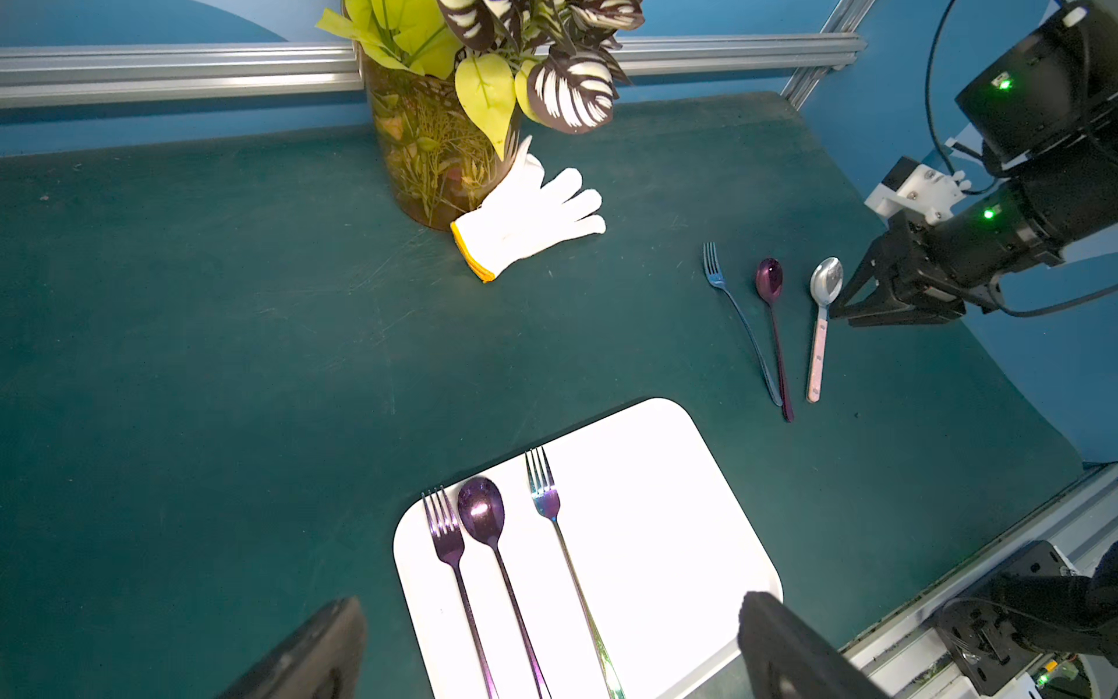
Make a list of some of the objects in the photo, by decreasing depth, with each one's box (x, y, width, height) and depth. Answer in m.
1. blue fork: [703, 242, 80, 165]; 0.497 m
2. purple spoon: [755, 257, 39, 165]; 0.490 m
3. white glove: [451, 136, 155, 147]; 0.448 m
4. white tray: [394, 398, 388, 301]; 0.361 m
5. purple fork: [525, 447, 100, 252]; 0.356 m
6. purple spoon: [457, 476, 94, 223]; 0.330 m
7. purple fork: [422, 488, 76, 211]; 0.330 m
8. potted plant: [316, 0, 327, 231]; 0.314 m

